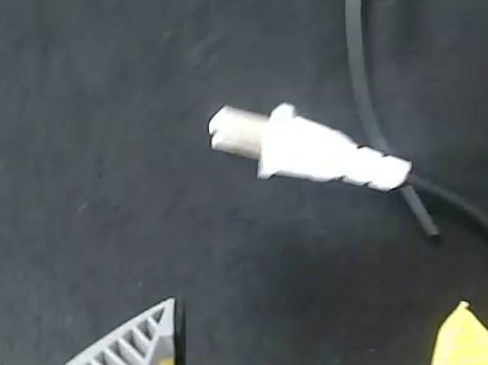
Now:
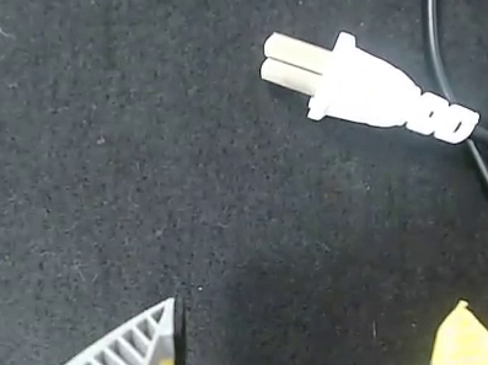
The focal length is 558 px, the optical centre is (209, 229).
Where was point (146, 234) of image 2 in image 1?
[130, 285]
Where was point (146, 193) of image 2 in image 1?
[125, 251]
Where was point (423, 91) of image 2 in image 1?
[360, 146]
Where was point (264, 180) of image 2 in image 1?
[229, 231]
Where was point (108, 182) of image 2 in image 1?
[93, 243]
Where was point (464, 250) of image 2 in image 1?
[408, 281]
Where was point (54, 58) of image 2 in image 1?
[36, 137]
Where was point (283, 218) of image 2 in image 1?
[247, 264]
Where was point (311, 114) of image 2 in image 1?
[260, 175]
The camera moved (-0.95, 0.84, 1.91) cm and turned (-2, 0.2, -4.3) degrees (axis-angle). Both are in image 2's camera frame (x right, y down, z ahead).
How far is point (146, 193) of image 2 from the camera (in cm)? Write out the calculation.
Same point in image 1: (125, 251)
Lens distortion: small
Corrected for the turn = (125, 251) rotated by (2, -0.2, 4.3) degrees = (122, 225)
Parallax in y = 225 - 193 = 32 px
Pixels from centre = 225 - 229 = -4 px
Depth = (focal length * move down - pixels from centre * move ahead) / parallax = (558 * 0.84 - (-4) * 1.91) / 32 = (468.72 - (-7.64)) / 32 = 476.36 / 32 = 14.9 cm
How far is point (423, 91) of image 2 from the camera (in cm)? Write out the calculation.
Same point in image 1: (360, 146)
Lens distortion: small
Corrected for the turn = (360, 146) rotated by (2, -0.2, 4.3) degrees = (365, 138)
Parallax in x = 365 - 423 = -58 px
Pixels from centre = 365 - 209 = 156 px
Depth = (focal length * move right - pixels from centre * move ahead) / parallax = (558 * (-0.95) - 156 * 1.91) / (-58) = (-530.1 - 297.96) / (-58) = -828.06 / (-58) = 14.3 cm
